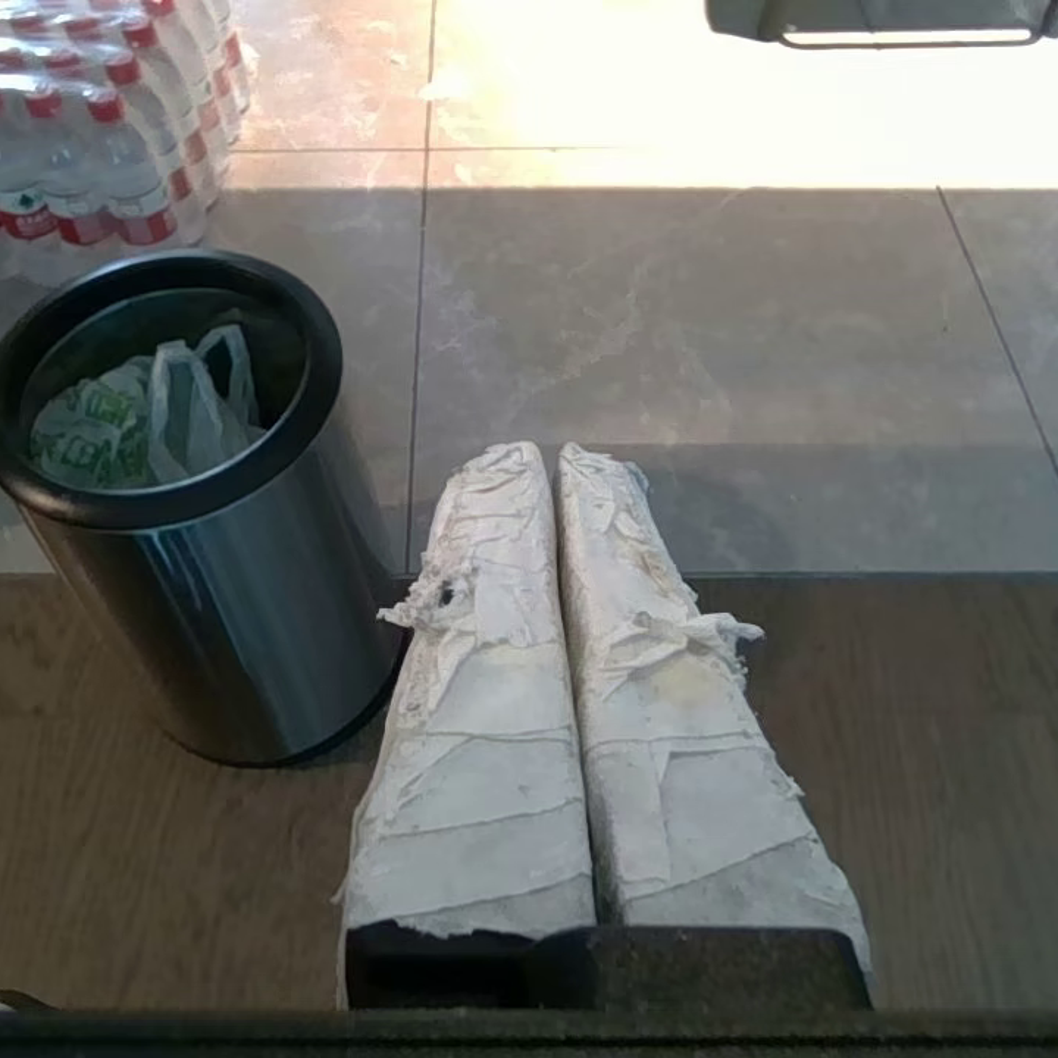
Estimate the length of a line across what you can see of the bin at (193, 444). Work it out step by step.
Physical span ≈ 37.4 cm
Opposite edges: (82, 278), (372, 710)
Span in pixels = √((372 − 82)² + (710 − 278)²) = 520 px
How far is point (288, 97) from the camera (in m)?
1.25
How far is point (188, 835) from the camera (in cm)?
71.9
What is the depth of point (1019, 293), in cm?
102.9
